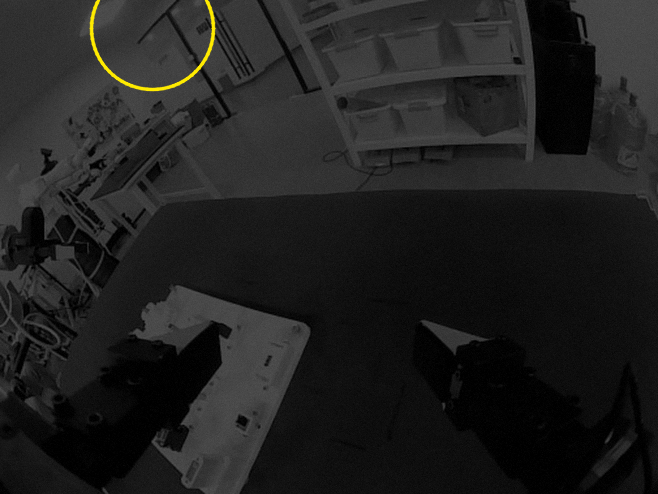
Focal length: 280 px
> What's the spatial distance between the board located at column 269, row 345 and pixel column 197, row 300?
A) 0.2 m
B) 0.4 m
A)
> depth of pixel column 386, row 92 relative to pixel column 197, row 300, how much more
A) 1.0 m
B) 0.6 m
A)
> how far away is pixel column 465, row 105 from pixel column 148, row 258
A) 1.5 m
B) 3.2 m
A)
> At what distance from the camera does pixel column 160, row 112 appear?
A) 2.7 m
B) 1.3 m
A)
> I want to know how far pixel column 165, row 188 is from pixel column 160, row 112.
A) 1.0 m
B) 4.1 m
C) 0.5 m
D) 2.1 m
A)
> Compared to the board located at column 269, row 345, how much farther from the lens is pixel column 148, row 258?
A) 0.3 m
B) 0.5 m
A)
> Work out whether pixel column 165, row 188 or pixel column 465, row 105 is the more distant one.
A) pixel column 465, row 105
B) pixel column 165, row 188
B)
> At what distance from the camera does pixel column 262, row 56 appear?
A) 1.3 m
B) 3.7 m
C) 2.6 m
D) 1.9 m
C)
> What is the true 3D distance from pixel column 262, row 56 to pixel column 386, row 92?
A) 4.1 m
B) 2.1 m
B)
